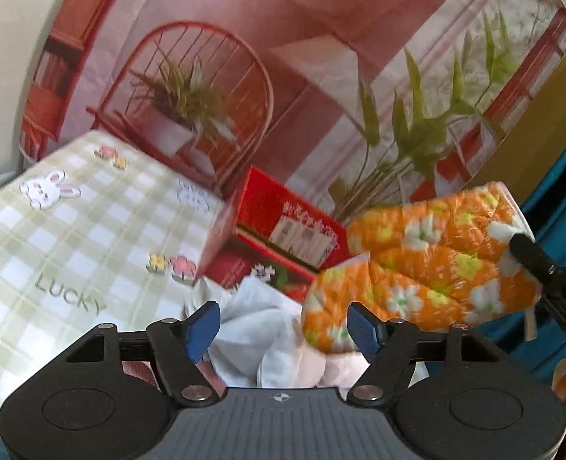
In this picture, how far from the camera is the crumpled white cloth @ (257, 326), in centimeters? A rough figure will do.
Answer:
25
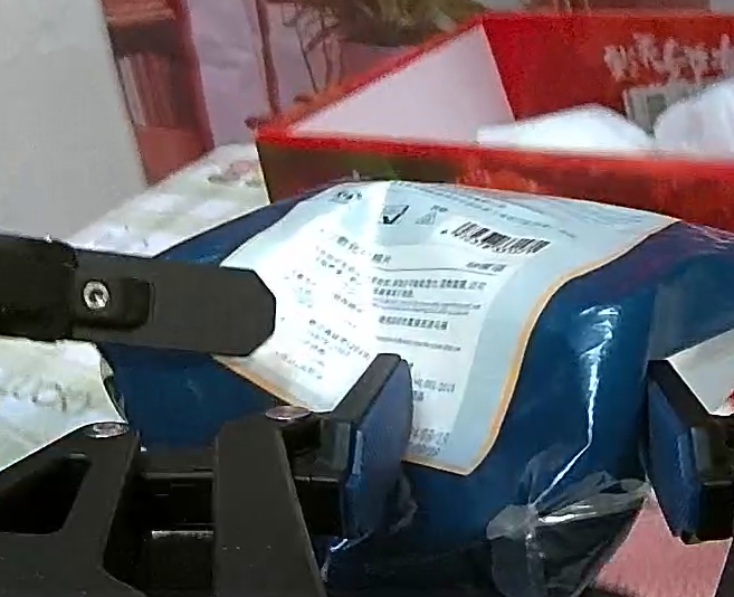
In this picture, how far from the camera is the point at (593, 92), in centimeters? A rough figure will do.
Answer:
51
